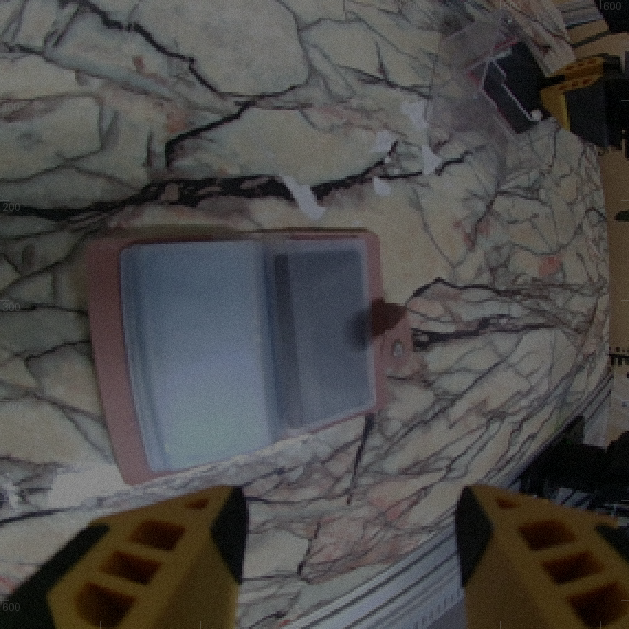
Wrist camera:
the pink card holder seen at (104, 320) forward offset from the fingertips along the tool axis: 63mm.
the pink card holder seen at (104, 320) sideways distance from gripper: 90mm left.
